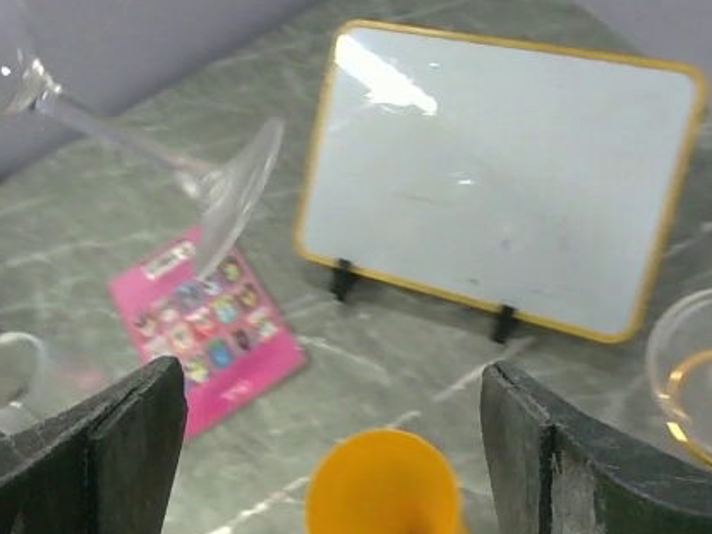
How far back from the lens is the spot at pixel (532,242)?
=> About 53.4 cm
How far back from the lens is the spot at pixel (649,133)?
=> About 49.9 cm
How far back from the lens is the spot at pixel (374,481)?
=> About 39.7 cm
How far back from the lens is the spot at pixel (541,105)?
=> About 52.8 cm
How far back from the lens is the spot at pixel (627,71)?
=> About 50.3 cm
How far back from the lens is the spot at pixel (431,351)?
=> About 56.8 cm
